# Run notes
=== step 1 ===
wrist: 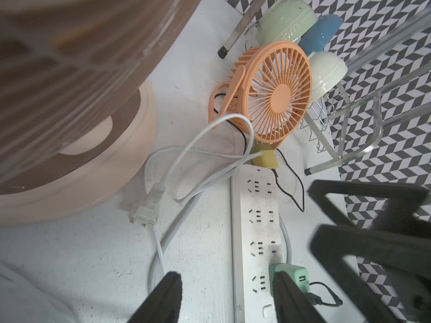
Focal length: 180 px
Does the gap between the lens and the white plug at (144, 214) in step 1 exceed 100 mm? yes
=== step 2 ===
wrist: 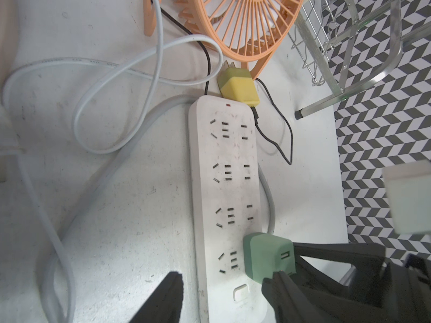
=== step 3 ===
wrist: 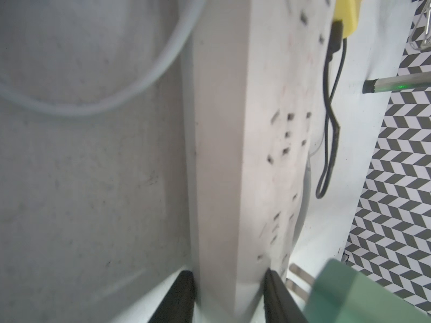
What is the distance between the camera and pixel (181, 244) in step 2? around 191 mm
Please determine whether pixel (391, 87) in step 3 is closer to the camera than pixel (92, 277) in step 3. no
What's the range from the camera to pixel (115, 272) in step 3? around 78 mm
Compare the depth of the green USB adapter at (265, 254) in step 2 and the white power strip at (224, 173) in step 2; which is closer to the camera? the green USB adapter
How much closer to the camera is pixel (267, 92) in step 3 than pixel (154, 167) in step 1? 177 mm
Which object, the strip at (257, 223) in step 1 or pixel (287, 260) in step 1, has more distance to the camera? pixel (287, 260) in step 1
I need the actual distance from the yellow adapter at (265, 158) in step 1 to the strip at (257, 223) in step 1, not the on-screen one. around 108 mm
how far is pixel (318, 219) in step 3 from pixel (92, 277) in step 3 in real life around 319 mm
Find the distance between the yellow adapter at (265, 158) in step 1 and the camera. around 327 mm
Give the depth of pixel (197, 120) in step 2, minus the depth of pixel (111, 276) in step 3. 112 mm
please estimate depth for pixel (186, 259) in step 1 around 229 mm
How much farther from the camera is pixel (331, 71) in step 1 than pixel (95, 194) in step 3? 276 mm
